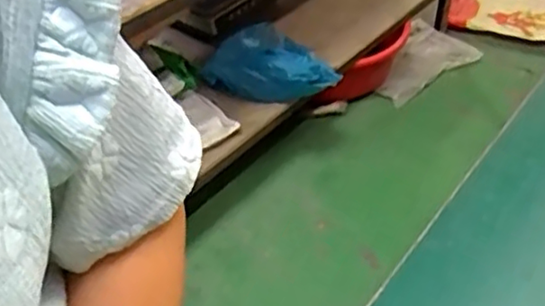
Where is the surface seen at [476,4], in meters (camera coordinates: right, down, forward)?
(0.666, -0.486, 2.101)

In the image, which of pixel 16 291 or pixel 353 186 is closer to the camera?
pixel 16 291

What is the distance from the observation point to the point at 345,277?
1.319m

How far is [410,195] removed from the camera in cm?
146.3

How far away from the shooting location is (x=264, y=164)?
151.0cm

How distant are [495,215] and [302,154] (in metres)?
1.062

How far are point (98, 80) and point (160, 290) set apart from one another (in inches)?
6.25

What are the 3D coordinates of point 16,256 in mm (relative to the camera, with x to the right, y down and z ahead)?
(-84, 34, 209)

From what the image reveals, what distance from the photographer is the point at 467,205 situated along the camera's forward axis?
46.2cm

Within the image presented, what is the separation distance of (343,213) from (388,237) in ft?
0.359

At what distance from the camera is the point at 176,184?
1.131 ft

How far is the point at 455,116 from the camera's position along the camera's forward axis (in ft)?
5.573

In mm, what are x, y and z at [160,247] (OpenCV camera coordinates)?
(-63, 54, 362)

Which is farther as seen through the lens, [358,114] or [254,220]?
[358,114]

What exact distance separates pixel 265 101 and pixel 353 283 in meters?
0.421

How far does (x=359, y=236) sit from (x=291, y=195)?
17.6 cm

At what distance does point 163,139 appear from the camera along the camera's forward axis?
338 millimetres

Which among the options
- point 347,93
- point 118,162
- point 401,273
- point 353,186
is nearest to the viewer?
point 118,162

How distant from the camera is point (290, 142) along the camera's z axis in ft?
5.140

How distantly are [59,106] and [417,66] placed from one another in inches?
65.64

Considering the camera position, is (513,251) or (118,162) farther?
(513,251)

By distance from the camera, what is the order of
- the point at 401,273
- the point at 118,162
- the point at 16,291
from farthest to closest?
the point at 401,273, the point at 118,162, the point at 16,291

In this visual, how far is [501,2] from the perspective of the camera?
2066 millimetres
